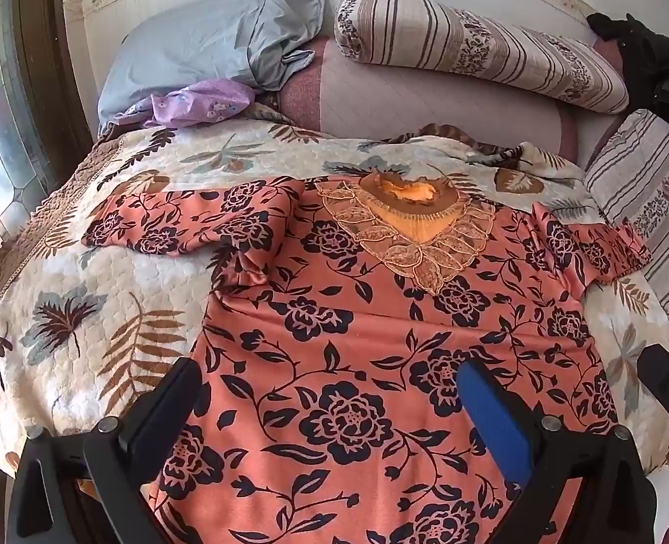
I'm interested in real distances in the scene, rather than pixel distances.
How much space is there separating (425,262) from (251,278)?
0.19m

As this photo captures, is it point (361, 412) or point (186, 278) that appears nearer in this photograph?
point (361, 412)

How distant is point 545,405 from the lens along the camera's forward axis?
189mm

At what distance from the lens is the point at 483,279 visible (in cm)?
29.6

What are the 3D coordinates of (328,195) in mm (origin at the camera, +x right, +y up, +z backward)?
(-8, 106, -406)

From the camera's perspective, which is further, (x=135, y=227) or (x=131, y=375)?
(x=135, y=227)

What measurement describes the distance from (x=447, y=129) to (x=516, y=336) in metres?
0.49

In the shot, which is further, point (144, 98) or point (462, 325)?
point (144, 98)

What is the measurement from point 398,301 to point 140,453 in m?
0.27

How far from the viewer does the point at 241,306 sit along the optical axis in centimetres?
29.1

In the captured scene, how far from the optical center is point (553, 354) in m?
0.22

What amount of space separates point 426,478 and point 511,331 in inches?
6.16

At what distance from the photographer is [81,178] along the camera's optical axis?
1.520 ft

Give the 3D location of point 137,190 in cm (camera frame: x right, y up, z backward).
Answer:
(-34.9, 14.6, -43.6)

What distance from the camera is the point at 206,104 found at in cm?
50.3

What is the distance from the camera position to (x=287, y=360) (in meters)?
0.26

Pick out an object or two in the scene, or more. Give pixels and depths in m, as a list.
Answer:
- blouse (354, 353): 0.270 m
- quilt (99, 280): 0.307 m

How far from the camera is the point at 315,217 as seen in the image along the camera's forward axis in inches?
14.84
